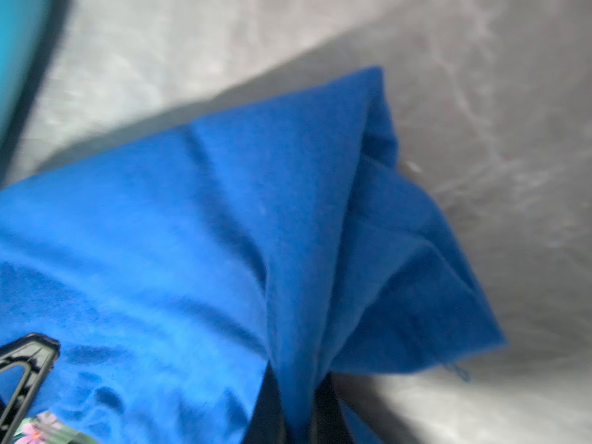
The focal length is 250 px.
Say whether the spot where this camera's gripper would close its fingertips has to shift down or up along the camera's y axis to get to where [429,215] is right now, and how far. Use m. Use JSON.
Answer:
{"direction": "up", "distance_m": 0.050}

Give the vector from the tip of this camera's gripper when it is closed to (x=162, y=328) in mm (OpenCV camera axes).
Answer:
(-58, -2, 18)

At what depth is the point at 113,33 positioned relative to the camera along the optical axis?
102 millimetres

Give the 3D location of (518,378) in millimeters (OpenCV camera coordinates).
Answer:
(68, 45, 79)

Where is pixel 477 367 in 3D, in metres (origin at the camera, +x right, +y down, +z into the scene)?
(0.059, 0.044, 0.084)

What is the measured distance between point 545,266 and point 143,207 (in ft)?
0.426

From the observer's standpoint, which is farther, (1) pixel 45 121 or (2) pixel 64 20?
(1) pixel 45 121

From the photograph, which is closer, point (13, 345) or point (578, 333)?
point (578, 333)

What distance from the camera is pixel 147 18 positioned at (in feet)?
0.305

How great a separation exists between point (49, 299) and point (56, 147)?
0.083 m

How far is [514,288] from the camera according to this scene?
0.236ft

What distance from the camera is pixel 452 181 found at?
0.228ft

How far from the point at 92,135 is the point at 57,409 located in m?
0.154

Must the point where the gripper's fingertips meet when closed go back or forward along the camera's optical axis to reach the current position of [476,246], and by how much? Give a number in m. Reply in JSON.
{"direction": "back", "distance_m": 0.023}

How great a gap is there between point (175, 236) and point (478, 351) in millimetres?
109

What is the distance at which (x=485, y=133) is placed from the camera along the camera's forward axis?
0.208ft

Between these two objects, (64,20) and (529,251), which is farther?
(64,20)

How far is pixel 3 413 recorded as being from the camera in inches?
5.09

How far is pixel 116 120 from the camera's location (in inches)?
4.52

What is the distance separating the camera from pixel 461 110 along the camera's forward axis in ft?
0.209

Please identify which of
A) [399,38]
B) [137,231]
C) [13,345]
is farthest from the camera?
[13,345]

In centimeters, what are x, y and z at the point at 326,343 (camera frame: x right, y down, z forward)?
(1.0, 3.7, 8.1)

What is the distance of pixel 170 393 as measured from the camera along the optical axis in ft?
0.430

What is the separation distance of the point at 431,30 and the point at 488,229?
5.1cm

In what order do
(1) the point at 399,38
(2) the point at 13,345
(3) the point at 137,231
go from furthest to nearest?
(2) the point at 13,345
(3) the point at 137,231
(1) the point at 399,38

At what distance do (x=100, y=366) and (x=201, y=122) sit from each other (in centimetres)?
14.4

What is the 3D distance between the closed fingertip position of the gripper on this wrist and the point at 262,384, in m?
0.025
